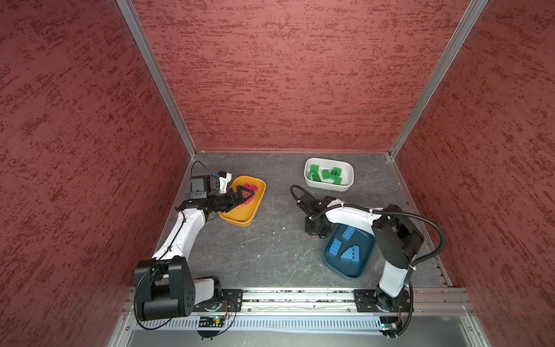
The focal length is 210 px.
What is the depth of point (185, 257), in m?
0.43
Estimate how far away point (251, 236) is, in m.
0.92
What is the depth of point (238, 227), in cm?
94.0
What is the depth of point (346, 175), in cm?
113.6
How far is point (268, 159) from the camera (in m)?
1.22
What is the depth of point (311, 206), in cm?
75.1
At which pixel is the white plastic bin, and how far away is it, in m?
(347, 175), 1.132 m
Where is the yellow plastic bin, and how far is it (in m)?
(249, 212), 1.002 m
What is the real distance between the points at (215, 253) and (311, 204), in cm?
45.4
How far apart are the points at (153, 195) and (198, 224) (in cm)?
47.2
